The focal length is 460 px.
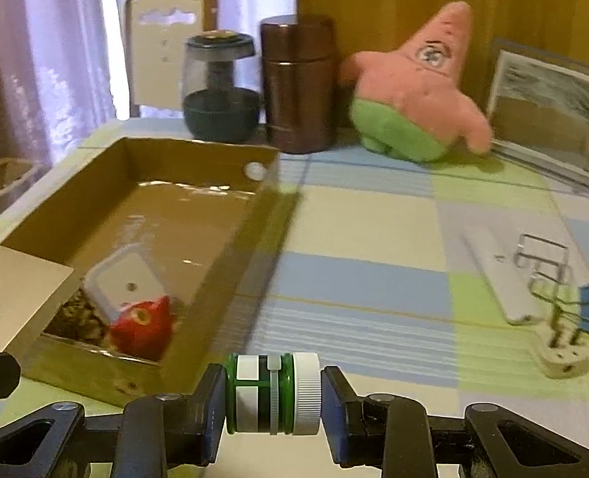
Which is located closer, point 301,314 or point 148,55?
point 301,314

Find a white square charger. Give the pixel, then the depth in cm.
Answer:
(127, 282), 37.6 cm

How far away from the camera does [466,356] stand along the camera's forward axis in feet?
1.186

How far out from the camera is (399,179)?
0.611 metres

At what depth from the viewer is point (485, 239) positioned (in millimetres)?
477

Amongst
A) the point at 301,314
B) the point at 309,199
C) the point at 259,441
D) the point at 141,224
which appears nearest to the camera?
the point at 259,441

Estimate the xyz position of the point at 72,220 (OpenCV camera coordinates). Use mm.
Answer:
(-249, -23, 489)

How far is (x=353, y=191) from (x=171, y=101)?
1.019 m

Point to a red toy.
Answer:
(142, 326)

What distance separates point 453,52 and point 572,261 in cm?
32.8

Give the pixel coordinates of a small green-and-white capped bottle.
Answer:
(272, 393)

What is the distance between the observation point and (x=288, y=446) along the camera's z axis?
29.9cm

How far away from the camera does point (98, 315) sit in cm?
37.9

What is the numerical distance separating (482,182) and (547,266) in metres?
0.185

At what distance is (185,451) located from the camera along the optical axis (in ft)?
0.292

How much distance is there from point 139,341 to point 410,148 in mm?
458

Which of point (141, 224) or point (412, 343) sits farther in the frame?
point (141, 224)

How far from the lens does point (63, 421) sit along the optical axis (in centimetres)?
7.7

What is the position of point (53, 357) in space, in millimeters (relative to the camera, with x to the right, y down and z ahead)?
(-174, 85, 303)

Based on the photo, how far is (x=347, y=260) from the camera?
0.470 metres
